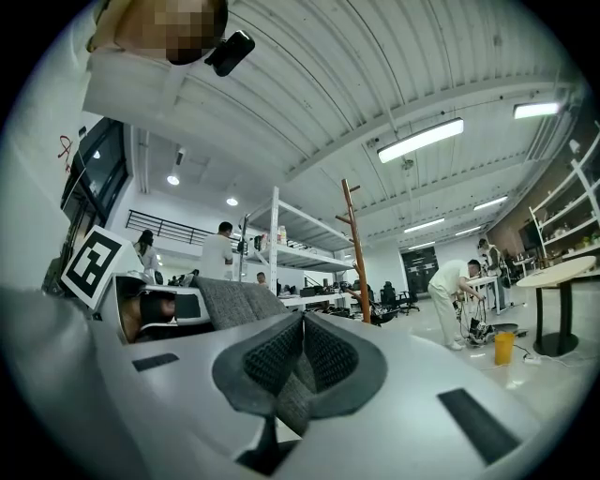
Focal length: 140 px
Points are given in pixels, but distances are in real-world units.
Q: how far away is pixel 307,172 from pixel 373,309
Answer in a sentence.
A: The estimated distance from pixel 307,172 to pixel 373,309 is 9.3 feet.
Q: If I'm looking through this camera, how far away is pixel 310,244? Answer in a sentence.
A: Pixel 310,244 has a depth from the camera of 7.9 feet.
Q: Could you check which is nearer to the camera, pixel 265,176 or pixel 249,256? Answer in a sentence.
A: Out of pixel 265,176 and pixel 249,256, closest to the camera is pixel 249,256.
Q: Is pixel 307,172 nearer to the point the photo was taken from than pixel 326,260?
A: No
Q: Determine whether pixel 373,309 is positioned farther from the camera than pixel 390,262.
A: No
